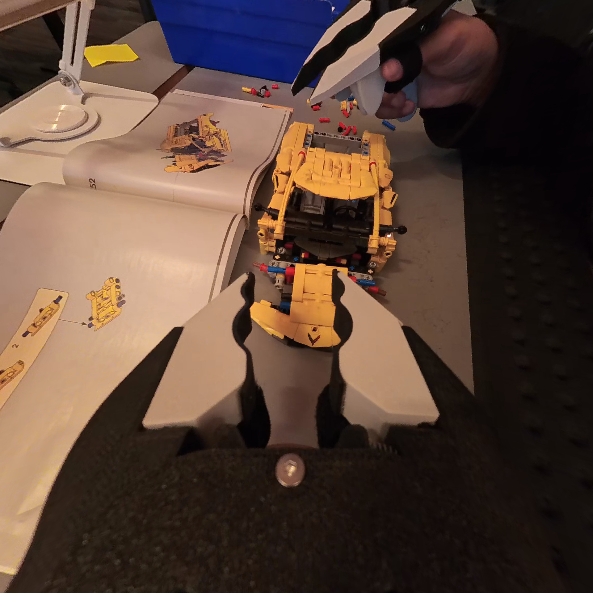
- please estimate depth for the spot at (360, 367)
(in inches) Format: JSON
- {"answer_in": 3.0}
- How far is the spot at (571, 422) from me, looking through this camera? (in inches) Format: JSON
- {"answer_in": 6.4}
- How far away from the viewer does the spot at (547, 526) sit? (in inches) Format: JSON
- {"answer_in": 5.5}
